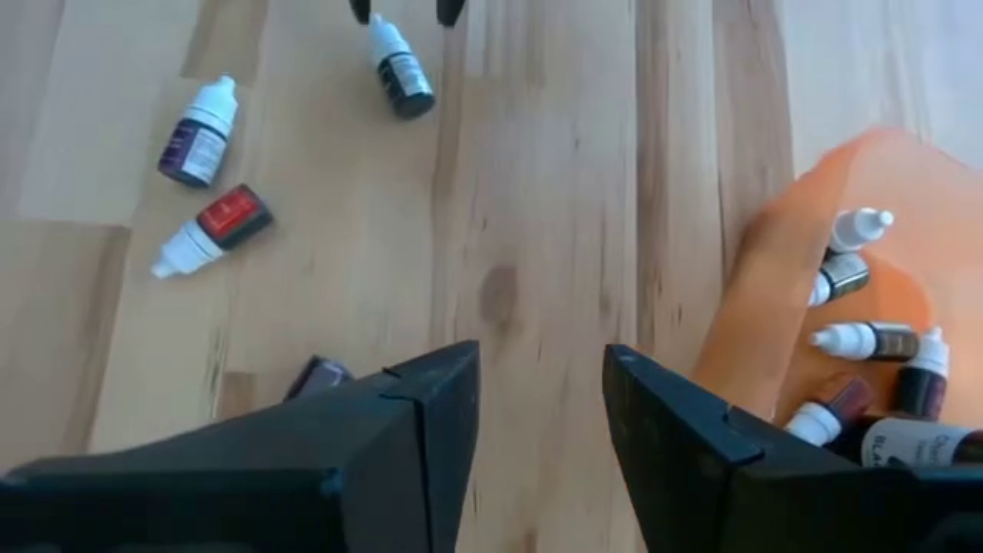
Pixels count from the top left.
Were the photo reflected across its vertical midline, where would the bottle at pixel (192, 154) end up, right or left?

Right

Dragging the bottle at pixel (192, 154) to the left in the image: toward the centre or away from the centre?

Away from the centre

